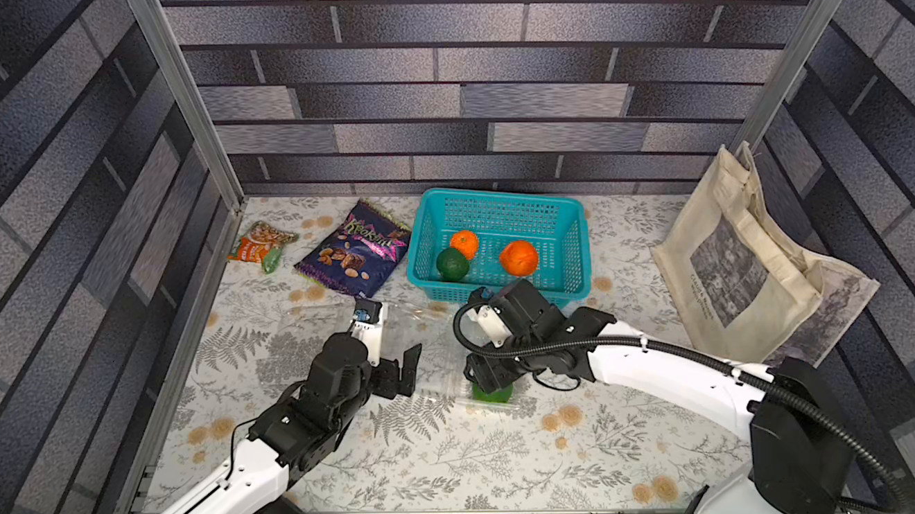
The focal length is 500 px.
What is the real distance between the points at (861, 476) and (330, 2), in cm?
121.7
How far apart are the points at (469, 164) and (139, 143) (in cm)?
68.0
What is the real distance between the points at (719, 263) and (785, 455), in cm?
56.5
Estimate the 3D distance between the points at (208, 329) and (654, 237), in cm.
99.0
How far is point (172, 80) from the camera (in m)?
0.998
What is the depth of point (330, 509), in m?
0.804
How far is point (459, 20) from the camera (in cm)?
94.6
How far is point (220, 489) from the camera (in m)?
0.509
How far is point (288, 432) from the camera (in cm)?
58.1
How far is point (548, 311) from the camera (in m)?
0.667
